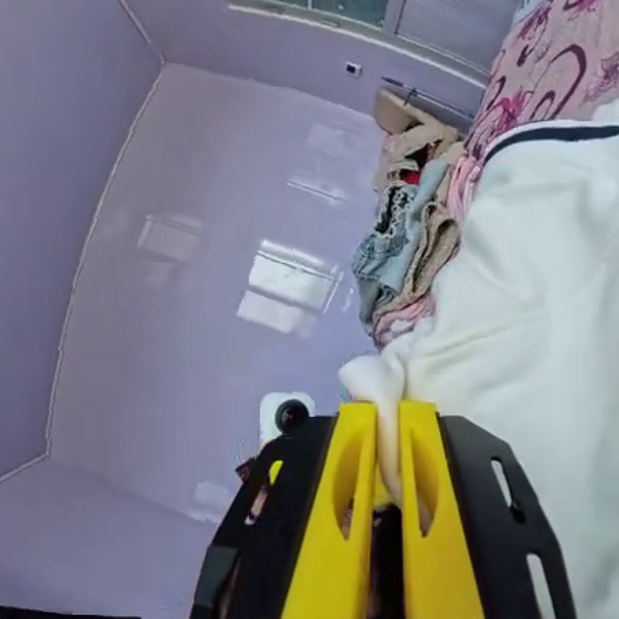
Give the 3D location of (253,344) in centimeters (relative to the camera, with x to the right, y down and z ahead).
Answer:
(-34.7, 20.7, 241.3)

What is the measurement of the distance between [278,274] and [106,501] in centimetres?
195.9

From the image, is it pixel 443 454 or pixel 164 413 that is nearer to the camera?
pixel 443 454

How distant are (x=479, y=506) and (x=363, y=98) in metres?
2.607

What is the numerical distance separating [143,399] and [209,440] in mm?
526

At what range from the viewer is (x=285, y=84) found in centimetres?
247.4

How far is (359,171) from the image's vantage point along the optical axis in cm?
247.1

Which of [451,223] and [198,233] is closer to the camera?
[451,223]

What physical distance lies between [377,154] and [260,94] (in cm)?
92.2

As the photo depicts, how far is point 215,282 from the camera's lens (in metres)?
2.475

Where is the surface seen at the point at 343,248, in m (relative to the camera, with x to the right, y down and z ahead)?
(0.200, -0.382, 2.427)

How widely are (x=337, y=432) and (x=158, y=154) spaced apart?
9.600 feet

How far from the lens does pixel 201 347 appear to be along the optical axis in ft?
7.994

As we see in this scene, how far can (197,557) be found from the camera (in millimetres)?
2091

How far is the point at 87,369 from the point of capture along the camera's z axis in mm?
2494

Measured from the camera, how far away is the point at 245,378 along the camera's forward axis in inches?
94.22

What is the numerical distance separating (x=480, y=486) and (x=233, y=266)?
8.125ft

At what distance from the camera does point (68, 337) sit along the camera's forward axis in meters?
2.532

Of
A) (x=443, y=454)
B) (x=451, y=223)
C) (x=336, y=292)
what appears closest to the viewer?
(x=443, y=454)

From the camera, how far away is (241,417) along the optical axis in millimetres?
2364

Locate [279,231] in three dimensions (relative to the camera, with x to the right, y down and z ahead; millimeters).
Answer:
(-191, -489, 2474)

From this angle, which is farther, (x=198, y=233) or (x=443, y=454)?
(x=198, y=233)

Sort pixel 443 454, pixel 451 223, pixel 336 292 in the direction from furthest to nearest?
pixel 336 292 → pixel 451 223 → pixel 443 454
